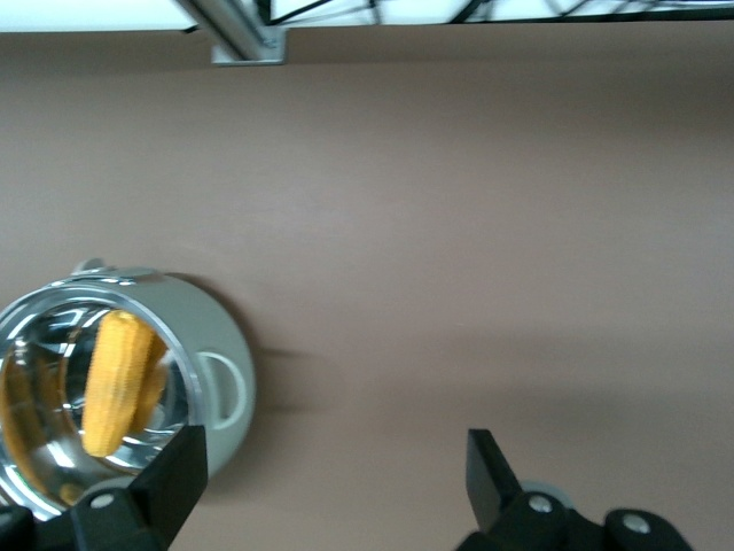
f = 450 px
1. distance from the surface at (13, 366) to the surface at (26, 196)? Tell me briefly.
Best guess: 23.6 cm.
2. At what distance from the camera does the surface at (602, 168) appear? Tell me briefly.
Maybe 46.2 cm.
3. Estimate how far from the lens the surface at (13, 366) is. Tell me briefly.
Maybe 43.6 cm.
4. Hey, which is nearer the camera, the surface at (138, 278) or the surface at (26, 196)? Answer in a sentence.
The surface at (138, 278) is the nearer one.
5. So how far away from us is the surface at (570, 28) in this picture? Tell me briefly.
Roughly 46.3 cm.
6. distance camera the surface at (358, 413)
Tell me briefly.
50.5 cm or so.
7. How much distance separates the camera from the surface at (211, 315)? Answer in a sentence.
It's roughly 46.9 cm from the lens.
